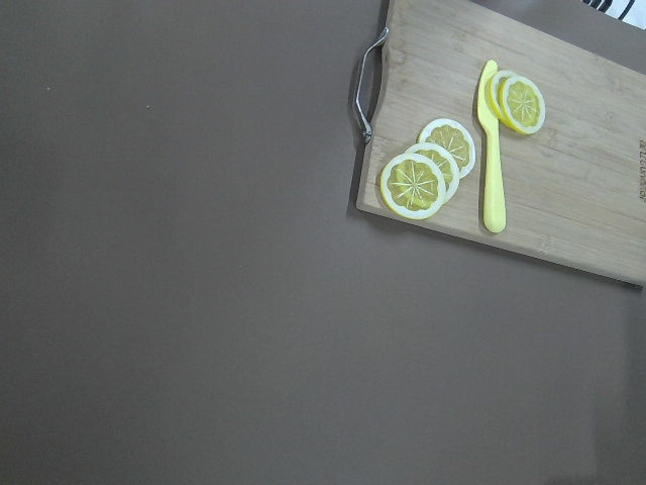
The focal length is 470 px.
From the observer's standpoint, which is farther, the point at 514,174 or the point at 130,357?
the point at 514,174

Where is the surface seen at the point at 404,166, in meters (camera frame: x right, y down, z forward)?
(0.069, -0.068, 0.402)

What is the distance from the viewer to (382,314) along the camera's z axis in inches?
15.69

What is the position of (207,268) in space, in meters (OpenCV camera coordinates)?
(-0.090, 0.018, 0.362)

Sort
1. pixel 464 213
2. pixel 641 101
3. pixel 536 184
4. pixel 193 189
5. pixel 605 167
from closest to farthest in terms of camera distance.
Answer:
pixel 193 189
pixel 464 213
pixel 536 184
pixel 605 167
pixel 641 101

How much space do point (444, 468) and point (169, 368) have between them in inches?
9.40

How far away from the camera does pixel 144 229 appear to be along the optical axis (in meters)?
0.354

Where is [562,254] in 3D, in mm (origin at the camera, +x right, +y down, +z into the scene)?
(228, 8, 447)

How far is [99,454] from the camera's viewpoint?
1.046ft

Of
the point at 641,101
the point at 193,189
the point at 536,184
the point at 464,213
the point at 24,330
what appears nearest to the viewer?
the point at 24,330

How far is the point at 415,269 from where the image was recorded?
0.416 meters

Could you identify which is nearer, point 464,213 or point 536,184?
point 464,213

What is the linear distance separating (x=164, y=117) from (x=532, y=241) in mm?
343

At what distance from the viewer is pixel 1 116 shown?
339 mm

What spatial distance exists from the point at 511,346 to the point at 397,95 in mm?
251

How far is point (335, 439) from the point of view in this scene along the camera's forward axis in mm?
368

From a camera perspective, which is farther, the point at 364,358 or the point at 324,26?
the point at 324,26

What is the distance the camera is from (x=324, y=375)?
374mm

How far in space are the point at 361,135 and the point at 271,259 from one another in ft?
0.465

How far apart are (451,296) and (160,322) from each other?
0.809 ft

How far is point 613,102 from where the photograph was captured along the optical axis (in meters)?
0.506

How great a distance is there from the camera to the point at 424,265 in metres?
0.419

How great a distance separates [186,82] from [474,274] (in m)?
0.302
